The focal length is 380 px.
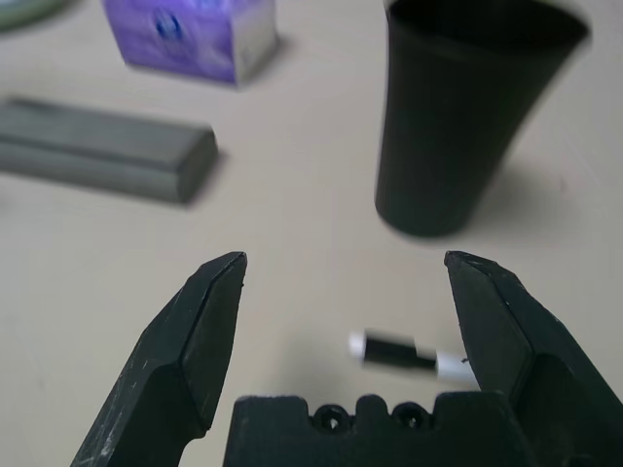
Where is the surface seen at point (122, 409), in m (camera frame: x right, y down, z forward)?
(-0.033, 0.031, 0.067)

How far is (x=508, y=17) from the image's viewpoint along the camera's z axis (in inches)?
7.43

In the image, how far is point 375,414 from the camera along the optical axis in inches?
2.38

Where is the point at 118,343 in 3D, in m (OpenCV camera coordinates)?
(-0.092, 0.054, 0.184)

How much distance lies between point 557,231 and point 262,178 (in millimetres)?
194

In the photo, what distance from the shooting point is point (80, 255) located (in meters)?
0.218

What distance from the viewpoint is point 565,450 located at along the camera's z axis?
0.233 ft

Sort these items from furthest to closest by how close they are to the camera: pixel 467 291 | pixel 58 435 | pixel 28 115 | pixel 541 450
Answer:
1. pixel 28 115
2. pixel 58 435
3. pixel 467 291
4. pixel 541 450

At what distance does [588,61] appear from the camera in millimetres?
392

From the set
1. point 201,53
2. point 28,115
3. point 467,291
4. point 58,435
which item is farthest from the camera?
point 201,53

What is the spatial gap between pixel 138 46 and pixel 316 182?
0.221m

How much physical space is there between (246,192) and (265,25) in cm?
19.9

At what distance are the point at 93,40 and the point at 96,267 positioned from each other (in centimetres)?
31.5

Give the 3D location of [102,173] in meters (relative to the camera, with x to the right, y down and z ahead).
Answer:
(-0.133, -0.038, 0.248)

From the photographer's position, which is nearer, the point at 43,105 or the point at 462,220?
the point at 462,220

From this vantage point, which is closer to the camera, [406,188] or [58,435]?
[58,435]

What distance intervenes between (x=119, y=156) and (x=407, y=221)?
0.594 ft

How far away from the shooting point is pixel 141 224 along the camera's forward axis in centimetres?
23.5

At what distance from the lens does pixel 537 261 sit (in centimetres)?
22.5

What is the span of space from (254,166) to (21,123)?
0.527 feet

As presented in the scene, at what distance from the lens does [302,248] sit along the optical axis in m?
0.226

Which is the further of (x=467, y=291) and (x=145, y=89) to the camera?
(x=145, y=89)

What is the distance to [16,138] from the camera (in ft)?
0.820
